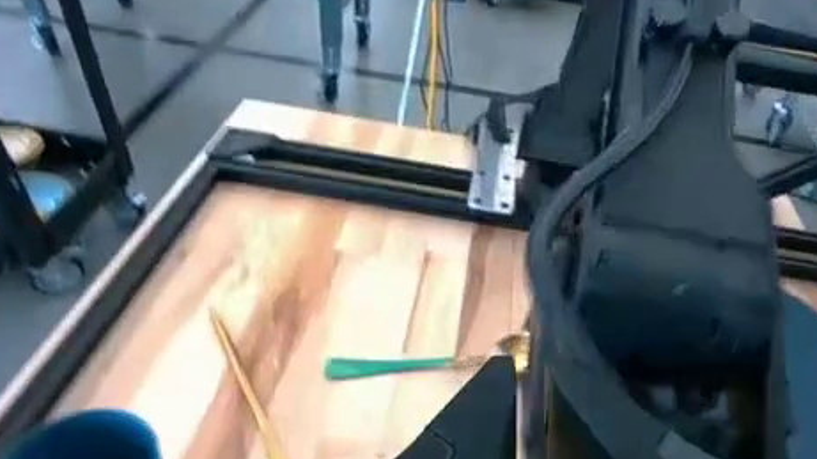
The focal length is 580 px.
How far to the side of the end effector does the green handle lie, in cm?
12.9 to the left
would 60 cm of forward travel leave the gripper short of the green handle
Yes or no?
No.
